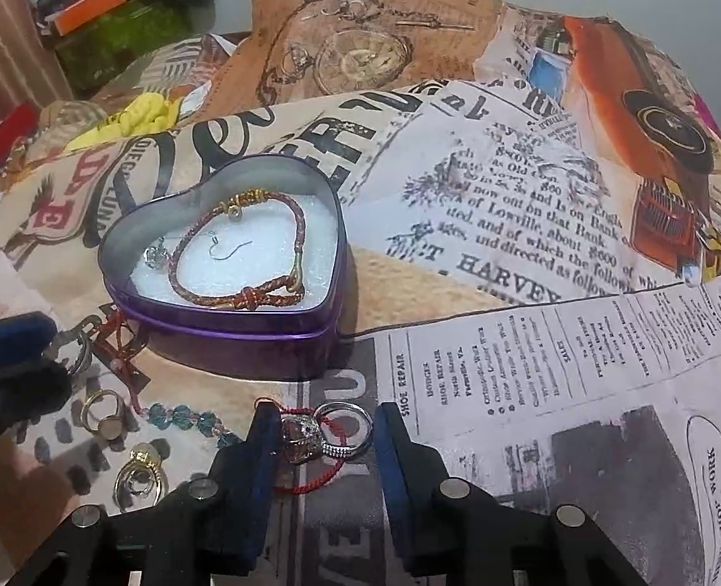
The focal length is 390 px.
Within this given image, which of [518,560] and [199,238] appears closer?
[518,560]

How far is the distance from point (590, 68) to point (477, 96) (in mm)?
340

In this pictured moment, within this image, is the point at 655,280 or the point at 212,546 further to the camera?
the point at 655,280

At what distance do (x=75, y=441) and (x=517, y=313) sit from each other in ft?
0.588

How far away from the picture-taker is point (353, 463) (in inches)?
4.49

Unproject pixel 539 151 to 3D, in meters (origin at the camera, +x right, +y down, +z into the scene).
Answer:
(0.112, -0.089, 0.214)

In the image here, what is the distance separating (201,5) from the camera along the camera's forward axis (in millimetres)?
1235

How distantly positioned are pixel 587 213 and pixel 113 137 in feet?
1.833

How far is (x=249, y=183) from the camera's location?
17.0 cm

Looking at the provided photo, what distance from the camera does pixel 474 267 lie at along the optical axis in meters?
0.165

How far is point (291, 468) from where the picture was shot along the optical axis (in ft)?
0.371

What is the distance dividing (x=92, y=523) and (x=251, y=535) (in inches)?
1.34

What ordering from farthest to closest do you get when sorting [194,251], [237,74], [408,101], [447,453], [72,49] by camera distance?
[72,49] > [237,74] > [408,101] > [194,251] > [447,453]

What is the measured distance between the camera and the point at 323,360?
13.5cm

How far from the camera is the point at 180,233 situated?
0.155 metres

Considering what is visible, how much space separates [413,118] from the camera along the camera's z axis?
0.224 metres

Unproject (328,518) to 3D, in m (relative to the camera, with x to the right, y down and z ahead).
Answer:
(-0.008, 0.067, 0.102)

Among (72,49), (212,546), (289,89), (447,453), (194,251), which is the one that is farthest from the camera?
(72,49)

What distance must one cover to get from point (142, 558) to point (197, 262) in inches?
4.42

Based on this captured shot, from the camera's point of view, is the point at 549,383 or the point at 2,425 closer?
the point at 2,425

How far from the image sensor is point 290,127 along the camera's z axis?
0.883ft

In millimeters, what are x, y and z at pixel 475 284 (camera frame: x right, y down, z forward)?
(48, -4, 159)

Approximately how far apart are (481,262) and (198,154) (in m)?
0.208
